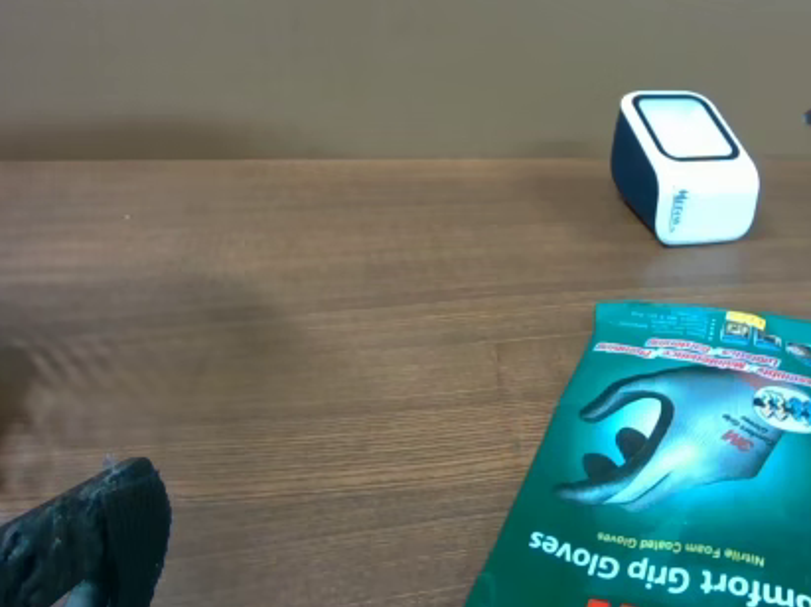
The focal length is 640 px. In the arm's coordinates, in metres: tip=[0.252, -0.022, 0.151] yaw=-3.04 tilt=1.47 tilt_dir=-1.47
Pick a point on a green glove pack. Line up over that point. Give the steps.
Green glove pack: pixel (695, 442)
Where the gripper would land: below the picture
Gap right in the picture ≈ 0.098 m
Gap up in the picture ≈ 0.142 m
Picture right, in the arm's axes = (cos(yaw), sin(yaw)) = (cos(-3.04), sin(-3.04)) = (-0.995, -0.101)
Picture up, in the arm's axes = (-sin(yaw), cos(yaw)) = (0.101, -0.995)
Move = gap right × picture right + gap up × picture up = 0.098 × (-0.995, -0.101) + 0.142 × (0.101, -0.995) = (-0.083, -0.151) m
New position = tip + move = (0.252, -0.022) + (-0.083, -0.151) = (0.169, -0.173) m
Distance to move = √((-0.083)² + (-0.151)²) = 0.172 m
Already lined up (within 0.02 m)? 0.172 ≥ 0.02, so no
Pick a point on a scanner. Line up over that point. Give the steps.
Scanner: pixel (683, 166)
Where the gripper would land: below the picture
Gap right in the picture ≈ 0.143 m
Gap up in the picture ≈ 0.386 m
Picture right, in the arm's axes = (cos(yaw), sin(yaw)) = (cos(-3.04), sin(-3.04)) = (-0.995, -0.101)
Picture up, in the arm's axes = (-sin(yaw), cos(yaw)) = (0.101, -0.995)
Move = gap right × picture right + gap up × picture up = 0.143 × (-0.995, -0.101) + 0.386 × (0.101, -0.995) = (-0.103, -0.399) m
New position = tip + move = (0.252, -0.022) + (-0.103, -0.399) = (0.149, -0.421) m
Distance to move = √((-0.103)² + (-0.399)²) = 0.412 m
Already lined up (within 0.02 m)? 0.412 ≥ 0.02, so no
